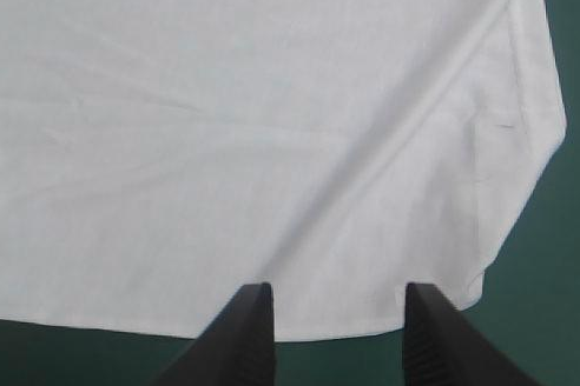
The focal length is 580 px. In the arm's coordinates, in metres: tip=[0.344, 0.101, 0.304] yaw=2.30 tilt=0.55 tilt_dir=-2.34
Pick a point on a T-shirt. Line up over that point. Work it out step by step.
T-shirt: pixel (248, 94)
Where the gripper would land: (343, 298)
Offset right in the image ≈ -0.062 m
Offset up in the image ≈ 0.124 m
Image right, in the arm's axes = (cos(yaw), sin(yaw)) = (cos(2.30), sin(2.30)) = (-0.666, 0.746)
Image up, in the arm's axes = (-sin(yaw), cos(yaw)) = (-0.746, -0.666)
Move = offset right * image right + offset up * image up = -0.062 * (-0.666, 0.746) + 0.124 * (-0.746, -0.666) = (-0.051, -0.129) m
New position = tip + move = (0.344, 0.101) + (-0.051, -0.129) = (0.293, -0.028) m
Distance to move = sqrt((-0.051)^2 + (-0.129)^2) = 0.139 m
Lined up to begin with (within 0.02 m)? 0.139 >= 0.02, so no
